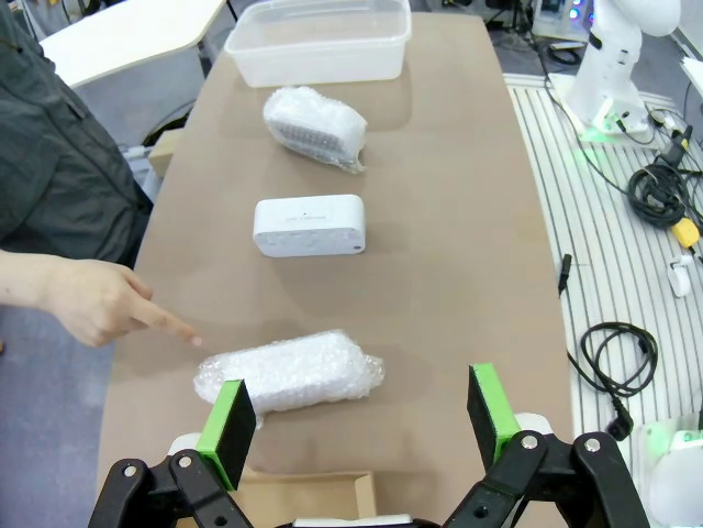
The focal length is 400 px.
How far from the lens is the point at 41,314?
1.583 meters

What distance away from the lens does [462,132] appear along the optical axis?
599mm

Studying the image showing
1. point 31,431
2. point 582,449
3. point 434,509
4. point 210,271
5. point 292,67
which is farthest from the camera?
point 31,431

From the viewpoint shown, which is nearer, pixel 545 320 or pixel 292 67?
pixel 545 320

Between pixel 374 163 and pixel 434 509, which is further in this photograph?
pixel 374 163

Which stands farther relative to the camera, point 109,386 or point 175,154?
point 175,154

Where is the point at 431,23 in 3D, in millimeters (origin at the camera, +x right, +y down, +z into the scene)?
(169, -546, 759)

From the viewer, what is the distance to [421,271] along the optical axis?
1.637ft

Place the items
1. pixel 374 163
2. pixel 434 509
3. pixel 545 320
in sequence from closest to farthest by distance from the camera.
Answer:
pixel 434 509, pixel 545 320, pixel 374 163

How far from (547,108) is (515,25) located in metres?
1.773

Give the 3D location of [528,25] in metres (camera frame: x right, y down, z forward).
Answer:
(1.087, -1.527, 2.004)

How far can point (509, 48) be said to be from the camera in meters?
1.997

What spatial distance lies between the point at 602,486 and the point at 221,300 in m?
0.492

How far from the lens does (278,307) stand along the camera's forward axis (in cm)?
49.4

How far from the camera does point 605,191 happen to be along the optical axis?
0.687 m

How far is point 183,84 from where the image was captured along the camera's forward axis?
7.370 feet

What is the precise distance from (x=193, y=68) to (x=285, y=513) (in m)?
2.734

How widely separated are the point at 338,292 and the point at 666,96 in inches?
100.04

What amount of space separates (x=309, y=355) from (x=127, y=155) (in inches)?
75.16

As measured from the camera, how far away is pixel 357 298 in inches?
19.29

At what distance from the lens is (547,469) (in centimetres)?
8.6

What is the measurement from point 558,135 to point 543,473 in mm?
849

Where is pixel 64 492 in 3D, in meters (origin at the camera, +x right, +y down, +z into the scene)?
(-1.239, 0.944, 1.182)
